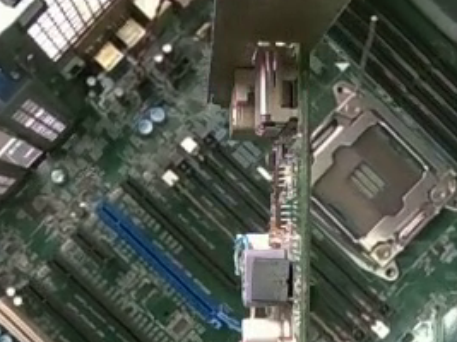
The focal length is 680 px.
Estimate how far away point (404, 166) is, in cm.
38.8
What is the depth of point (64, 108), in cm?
34.9
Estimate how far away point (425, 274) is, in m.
0.392
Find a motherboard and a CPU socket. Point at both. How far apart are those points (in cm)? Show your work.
Motherboard: pixel (98, 289), depth ≈ 38.9 cm
CPU socket: pixel (382, 187), depth ≈ 38.8 cm
Gap in the image plane ≈ 17.4 cm
Depth gap = 38.9 − 38.8 = 0.1 cm
Straight-line distance = √(gap in the image plane² + depth gap²) = √(17.4² + 0.1²) = 17.4 cm
